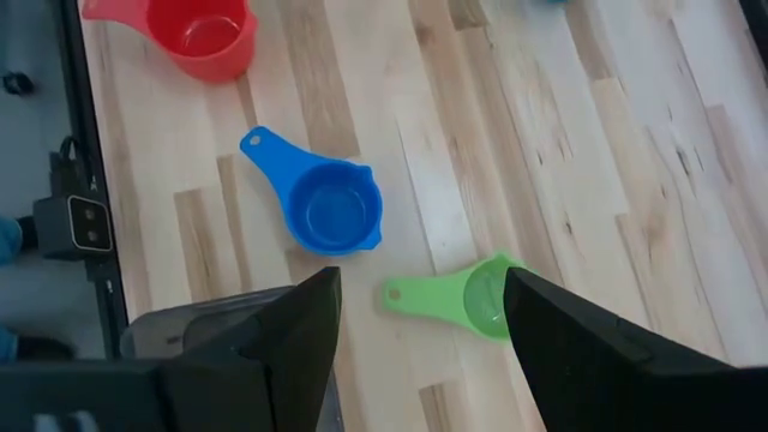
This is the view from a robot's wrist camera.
Query: Which way in the image would the red measuring cup near (201, 29) need to slide to cover the blue cup near (327, 190), right or left?
Result: Right
Query: Should a centred tool travel away from or towards the right side of the frame to grab the red measuring cup near (201, 29)?
Result: Away from
Query: With image rows numbered from the top starting at zero, is the row number of the blue cup near (327, 190) larger than that of the red measuring cup near (201, 29)?
Result: Yes
Query: If objects in the photo were listed from top to bottom, which of the blue cup near (327, 190) or the red measuring cup near (201, 29) would come earlier?
Result: The red measuring cup
